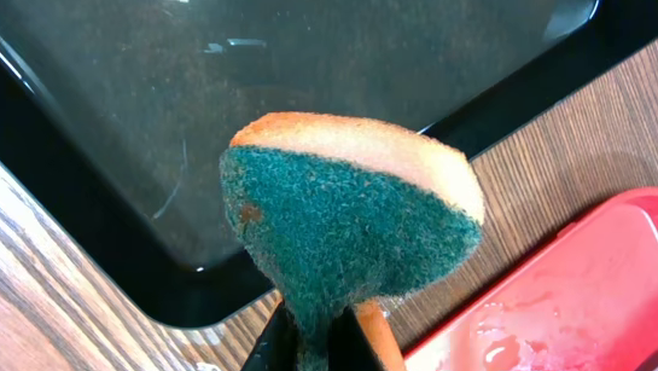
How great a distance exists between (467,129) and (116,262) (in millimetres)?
166

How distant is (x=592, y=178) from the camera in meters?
0.23

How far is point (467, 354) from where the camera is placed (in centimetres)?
25.2

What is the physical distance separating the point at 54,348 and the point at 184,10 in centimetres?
18.2

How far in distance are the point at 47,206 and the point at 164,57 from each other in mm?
76

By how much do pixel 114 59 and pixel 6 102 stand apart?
0.142 ft

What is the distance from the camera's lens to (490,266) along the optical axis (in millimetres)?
238

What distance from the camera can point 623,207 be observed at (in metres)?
0.24

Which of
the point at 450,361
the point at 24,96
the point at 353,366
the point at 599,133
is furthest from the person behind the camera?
the point at 450,361

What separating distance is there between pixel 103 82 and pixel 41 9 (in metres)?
0.04

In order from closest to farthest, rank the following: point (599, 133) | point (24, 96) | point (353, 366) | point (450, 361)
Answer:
point (353, 366) < point (24, 96) < point (599, 133) < point (450, 361)

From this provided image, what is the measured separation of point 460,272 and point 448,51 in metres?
0.12

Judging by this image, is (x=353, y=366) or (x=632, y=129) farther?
(x=632, y=129)

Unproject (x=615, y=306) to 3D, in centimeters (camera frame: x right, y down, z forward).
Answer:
(19.1, 8.1, 26.7)

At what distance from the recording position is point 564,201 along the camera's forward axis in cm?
23.6

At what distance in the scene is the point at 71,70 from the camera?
0.530ft

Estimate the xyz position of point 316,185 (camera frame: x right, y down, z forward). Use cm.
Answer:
(-0.2, 0.0, 7.2)

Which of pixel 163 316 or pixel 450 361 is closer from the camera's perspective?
pixel 163 316

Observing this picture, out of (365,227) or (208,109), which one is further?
(208,109)

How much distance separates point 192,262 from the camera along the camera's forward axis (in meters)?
0.19

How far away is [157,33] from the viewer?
6.48 inches

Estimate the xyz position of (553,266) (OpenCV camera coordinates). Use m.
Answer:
(0.139, 0.050, 0.246)

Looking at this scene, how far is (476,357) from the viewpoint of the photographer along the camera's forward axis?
10.01 inches
